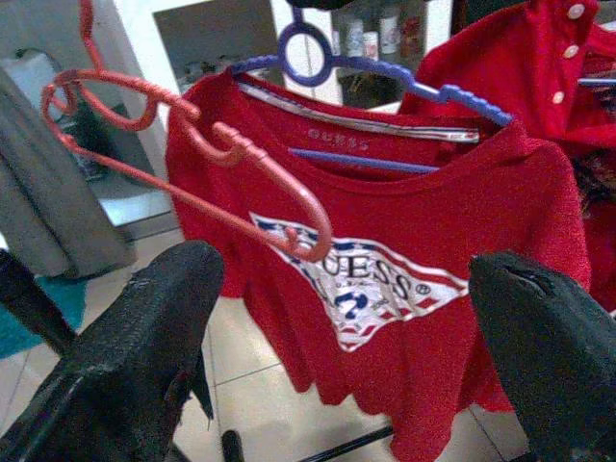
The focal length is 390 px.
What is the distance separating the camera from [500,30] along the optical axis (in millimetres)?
370

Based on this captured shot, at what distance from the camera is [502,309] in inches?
3.38

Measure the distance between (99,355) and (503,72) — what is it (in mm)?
439

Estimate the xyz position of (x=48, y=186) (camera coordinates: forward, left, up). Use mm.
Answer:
(1070, 741, 122)

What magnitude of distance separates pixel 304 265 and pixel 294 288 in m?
0.07

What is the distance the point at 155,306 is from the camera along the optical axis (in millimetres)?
68

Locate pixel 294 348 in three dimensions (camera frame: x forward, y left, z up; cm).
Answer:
(58.0, 2.9, -17.9)

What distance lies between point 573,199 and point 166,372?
272mm

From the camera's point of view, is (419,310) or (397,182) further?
(419,310)

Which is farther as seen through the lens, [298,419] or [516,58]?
[298,419]

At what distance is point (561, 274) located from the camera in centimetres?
7.9

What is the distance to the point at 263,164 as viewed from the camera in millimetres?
217

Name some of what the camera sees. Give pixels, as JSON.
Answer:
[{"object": "empty red hanger", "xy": [192, 158]}]

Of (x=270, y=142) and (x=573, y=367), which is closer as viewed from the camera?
(x=573, y=367)

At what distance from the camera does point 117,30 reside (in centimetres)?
78.6

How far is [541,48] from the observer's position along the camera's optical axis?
1.199 feet

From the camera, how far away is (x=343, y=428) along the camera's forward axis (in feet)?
2.86

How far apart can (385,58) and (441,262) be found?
833mm
